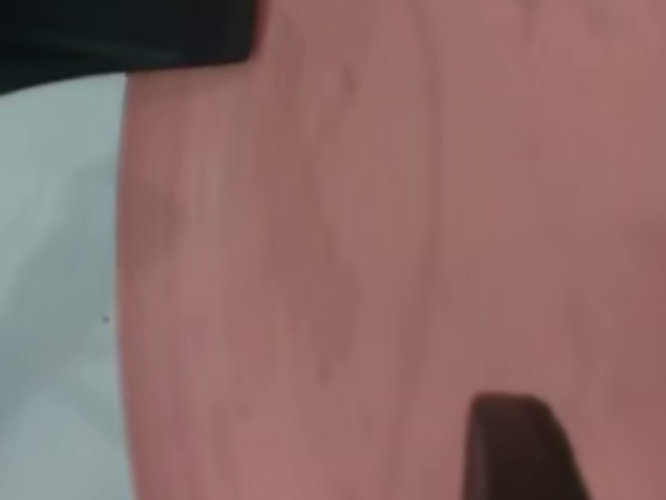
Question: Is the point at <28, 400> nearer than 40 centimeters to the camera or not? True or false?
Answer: false

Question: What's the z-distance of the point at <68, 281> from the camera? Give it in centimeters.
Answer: About 54.0 centimeters from the camera.

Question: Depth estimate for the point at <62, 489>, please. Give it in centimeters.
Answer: The camera is 50.2 centimeters from the point at <62, 489>.

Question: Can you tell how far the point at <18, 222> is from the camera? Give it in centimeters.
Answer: Approximately 57.4 centimeters.

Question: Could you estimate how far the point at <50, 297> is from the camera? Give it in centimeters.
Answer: About 54.3 centimeters from the camera.

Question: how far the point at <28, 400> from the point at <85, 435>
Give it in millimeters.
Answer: approx 44 millimeters

